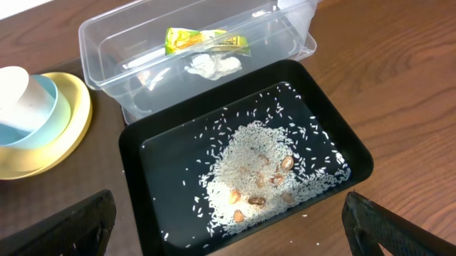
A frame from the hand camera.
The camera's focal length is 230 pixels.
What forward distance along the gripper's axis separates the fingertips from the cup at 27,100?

Approximately 207 mm

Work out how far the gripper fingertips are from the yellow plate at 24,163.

Approximately 384 mm

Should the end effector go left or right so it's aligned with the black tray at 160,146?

Left

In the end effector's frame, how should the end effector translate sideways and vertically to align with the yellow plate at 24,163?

298 mm left / 118 mm down

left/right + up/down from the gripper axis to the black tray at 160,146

94 mm left / 90 mm down

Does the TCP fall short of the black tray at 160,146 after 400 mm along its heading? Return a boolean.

False

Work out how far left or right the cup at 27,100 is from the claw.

255 mm left

